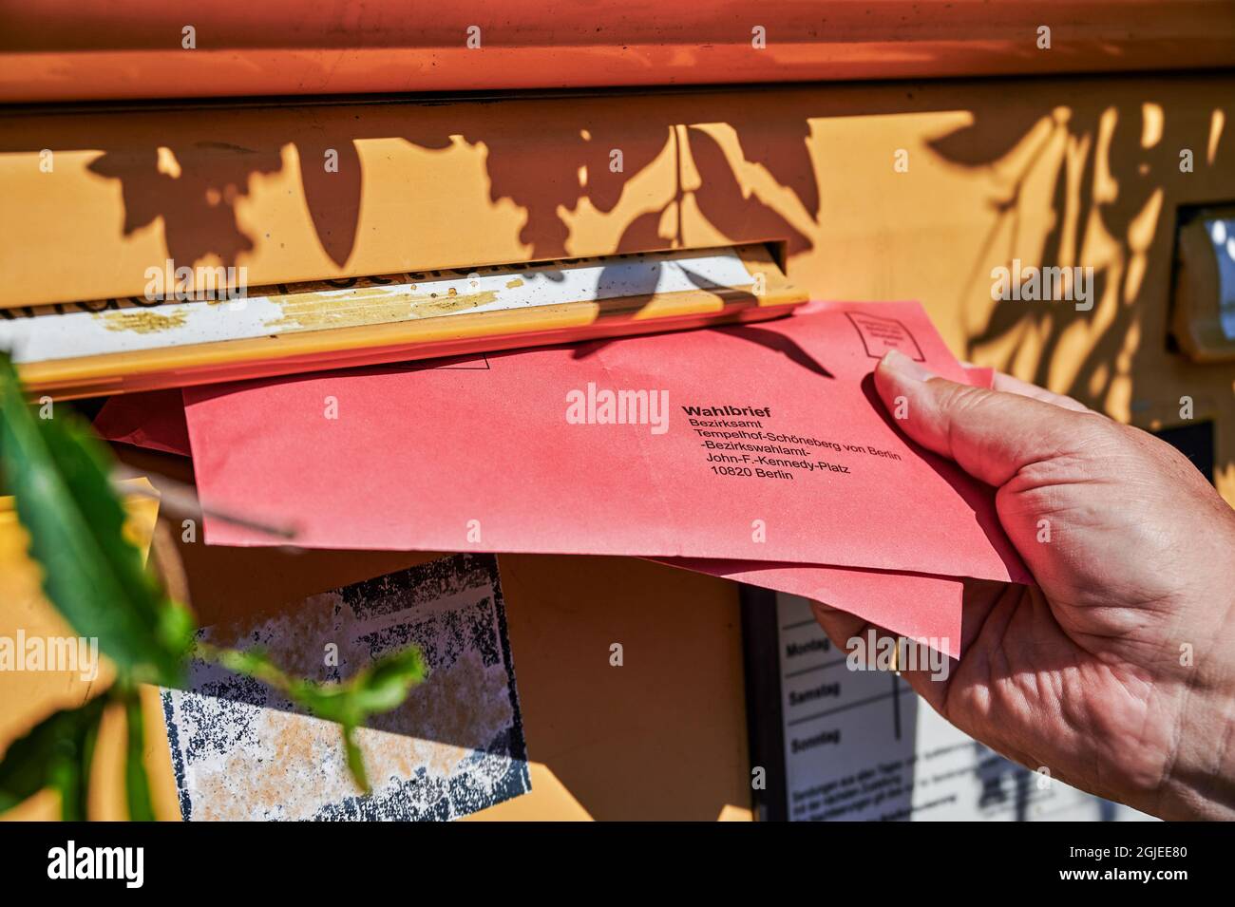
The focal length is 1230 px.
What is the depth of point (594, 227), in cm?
37.2
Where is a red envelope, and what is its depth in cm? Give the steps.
Location: (617, 452)
Opposite edges: (197, 452), (987, 489)
Size in the image = √((987 − 197)² + (489 − 452)²) = 791 px
Actual size ≈ 22.0 cm
Distance = focal length × actual size ÷ size in the image = 1230 × 22.0 ÷ 791 = 34.2 cm
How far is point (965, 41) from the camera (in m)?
0.40
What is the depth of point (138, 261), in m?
0.32
